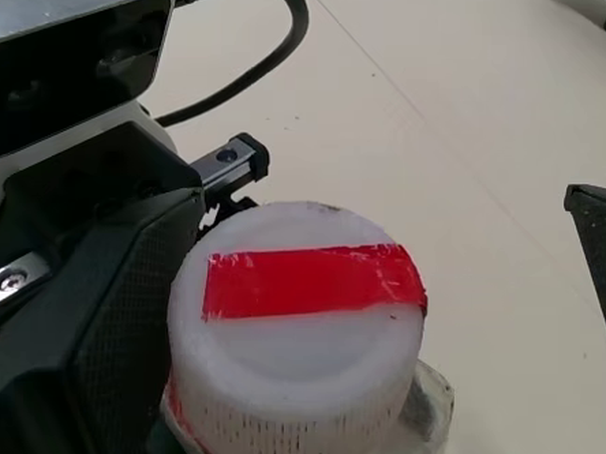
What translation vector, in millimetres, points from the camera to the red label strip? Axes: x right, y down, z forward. (-13, 20, 83)
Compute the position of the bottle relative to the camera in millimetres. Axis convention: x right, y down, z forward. (-5, 32, 74)
